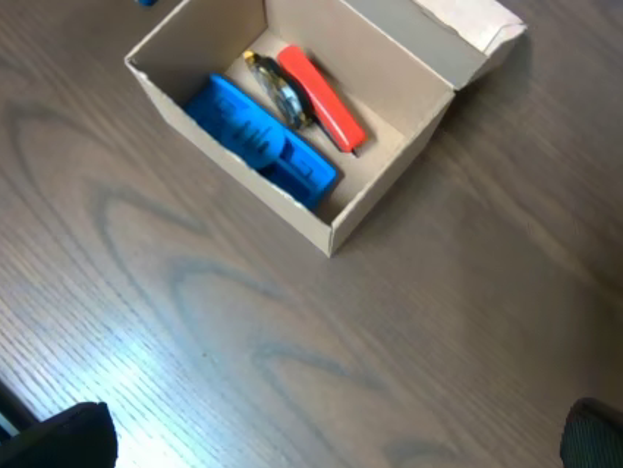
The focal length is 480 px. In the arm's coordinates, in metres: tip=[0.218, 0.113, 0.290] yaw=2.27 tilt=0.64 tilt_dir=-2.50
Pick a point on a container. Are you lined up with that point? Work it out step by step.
Container: at (381, 175)
Going straight down, the gripper lands at: (319, 380)
Gap right in the image ≈ 0.039 m
Gap up in the image ≈ 0.140 m
Image right, in the arm's axes = (cos(yaw), sin(yaw)) = (cos(2.27), sin(2.27)) = (-0.644, 0.765)
Image up, in the arm's axes = (-sin(yaw), cos(yaw)) = (-0.765, -0.644)
Move = gap right · image right + gap up · image up = 0.039 · (-0.644, 0.765) + 0.140 · (-0.765, -0.644) = (-0.132, -0.060) m
New position = tip + move = (0.218, 0.113) + (-0.132, -0.060) = (0.086, 0.053) m
Distance to move = √((-0.132)² + (-0.060)²) = 0.145 m
Lined up (within 0.02 m)? 0.145 ≥ 0.02, so no
